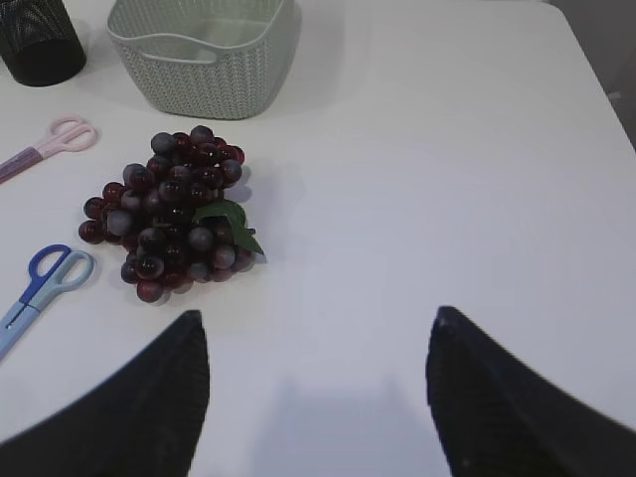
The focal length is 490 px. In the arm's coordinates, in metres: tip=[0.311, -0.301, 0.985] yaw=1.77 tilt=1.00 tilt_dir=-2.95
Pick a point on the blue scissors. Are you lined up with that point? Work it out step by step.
Blue scissors: at (45, 287)
Spot straight below the gripper: (302, 451)
Error right in the image ≈ -0.193 m
Error up in the image ≈ 0.115 m
Image right, in the arm's axes = (cos(yaw), sin(yaw)) = (cos(1.77), sin(1.77)) = (-0.198, 0.980)
Image up, in the arm's axes = (-sin(yaw), cos(yaw)) = (-0.980, -0.198)
Move = error right × image right + error up × image up = -0.193 × (-0.198, 0.980) + 0.115 × (-0.980, -0.198) = (-0.074, -0.212) m
Goal = tip + move = (0.311, -0.301) + (-0.074, -0.212) = (0.237, -0.513) m
Length of the move = √((-0.074)² + (-0.212)²) = 0.225 m
Lined up (within 0.02 m)? 0.225 ≥ 0.02, so no
